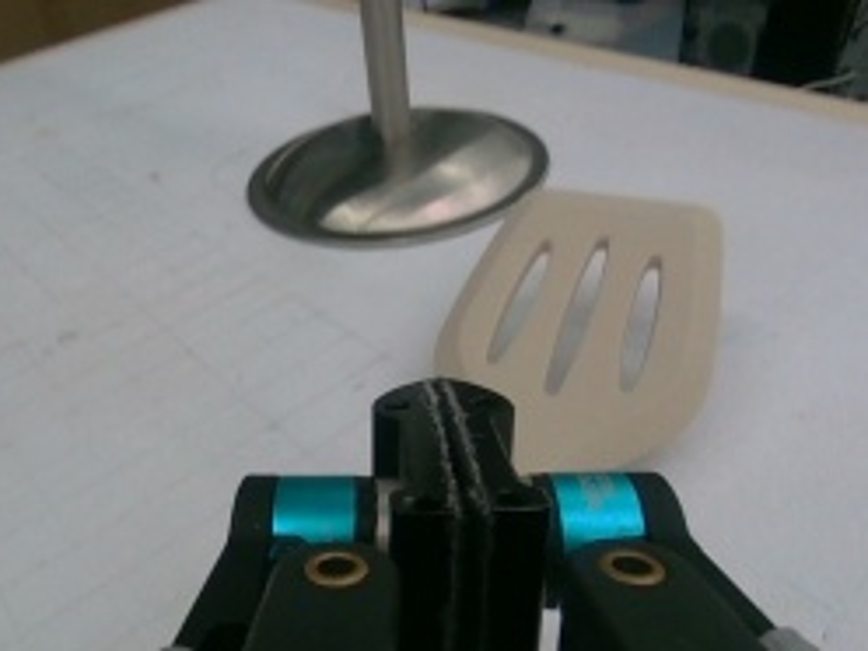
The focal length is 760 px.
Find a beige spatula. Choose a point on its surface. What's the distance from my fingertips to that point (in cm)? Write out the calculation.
Where the fingertips would meet: at (416, 463), depth ~ 11.2 cm
Beige spatula: at (631, 271), depth ~ 22.8 cm
Forward = object depth - fingertip depth = 22.8 - 11.2 = 11.6 cm
Right of the fingertips ~ 7.4 cm
Down from the fingertips ~ -5.1 cm
Distance = sqrt(forward**2 + right**2 + down**2) = sqrt(11.6**2 + 7.4**2 + (-5.1)**2) = 14.7 cm
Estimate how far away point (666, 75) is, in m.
0.421
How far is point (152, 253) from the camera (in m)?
0.344
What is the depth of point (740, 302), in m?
0.263
